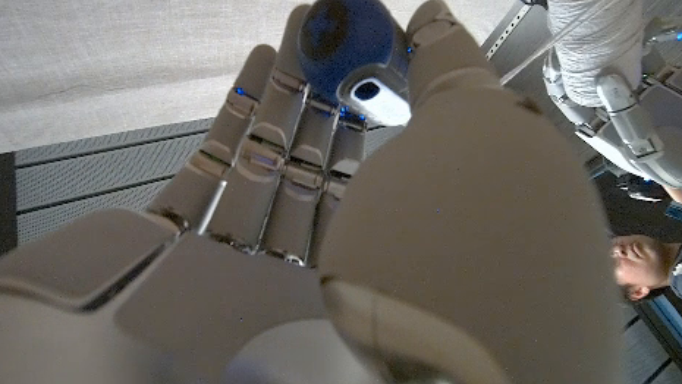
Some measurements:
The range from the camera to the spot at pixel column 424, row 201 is 58 millimeters.
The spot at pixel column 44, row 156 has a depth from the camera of 1245 millimeters.
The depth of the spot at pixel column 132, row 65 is 564 millimeters.
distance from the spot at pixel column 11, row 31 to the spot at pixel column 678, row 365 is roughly 3000 millimeters
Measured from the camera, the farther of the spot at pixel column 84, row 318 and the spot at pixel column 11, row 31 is the spot at pixel column 11, row 31.
